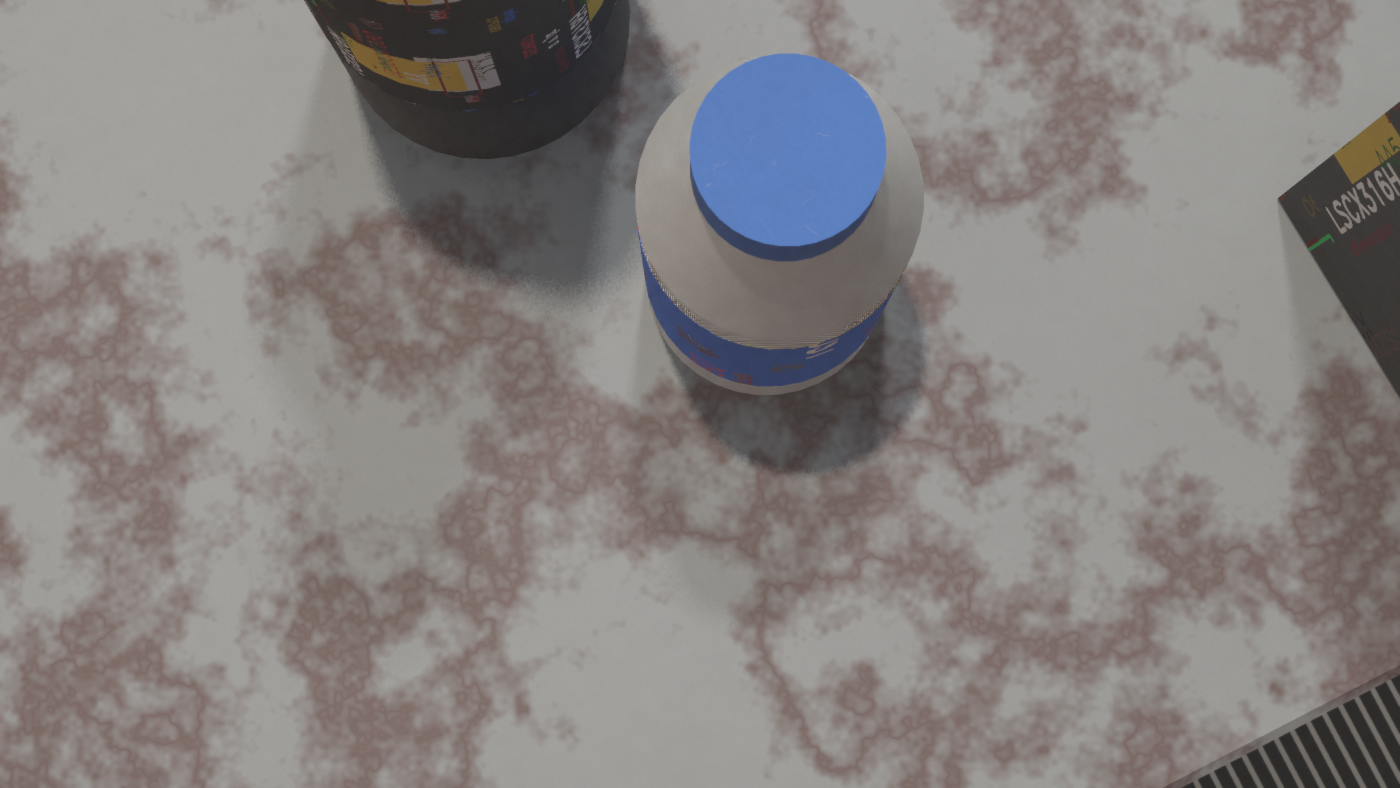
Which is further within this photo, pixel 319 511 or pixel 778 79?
pixel 319 511

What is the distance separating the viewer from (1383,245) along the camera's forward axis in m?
0.41

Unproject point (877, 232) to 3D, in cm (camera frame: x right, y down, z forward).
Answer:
(2.9, -2.6, 35.6)

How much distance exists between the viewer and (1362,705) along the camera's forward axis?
1.14 m

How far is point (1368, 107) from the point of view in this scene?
1.485ft

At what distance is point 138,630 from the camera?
44.0 cm

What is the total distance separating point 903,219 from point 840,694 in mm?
116

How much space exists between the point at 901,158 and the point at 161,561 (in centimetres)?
17.6

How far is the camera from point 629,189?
0.45 meters

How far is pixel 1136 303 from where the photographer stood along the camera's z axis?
44.8 centimetres

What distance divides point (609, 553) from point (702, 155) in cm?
12.7

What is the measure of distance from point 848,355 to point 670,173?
81mm

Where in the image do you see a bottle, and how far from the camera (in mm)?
(775, 220), 335 mm

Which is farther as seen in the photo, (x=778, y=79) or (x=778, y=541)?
(x=778, y=541)

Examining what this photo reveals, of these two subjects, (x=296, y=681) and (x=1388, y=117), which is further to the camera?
(x=296, y=681)

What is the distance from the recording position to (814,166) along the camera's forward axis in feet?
1.10

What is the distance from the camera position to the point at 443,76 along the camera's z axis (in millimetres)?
387

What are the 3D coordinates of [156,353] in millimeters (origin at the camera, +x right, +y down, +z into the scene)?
(-110, -8, 446)
